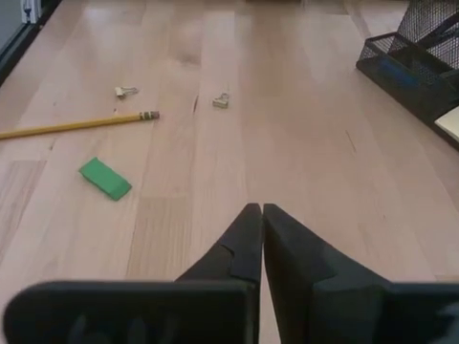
How far do I shift left or right to line up with the green block in centimetres?
=> About 13.5 centimeters left, I think.
Along the approach vector, what's the offset from the TCP to the yellow pencil in centimetres?
=> Roughly 23.8 centimeters ahead of the tips.
Whether the yellow pencil is to the gripper's right.
=> No.
How much more must the gripper move forward for its fingers to be level with the green block in centimetres?
=> Around 16.7 centimeters to go.
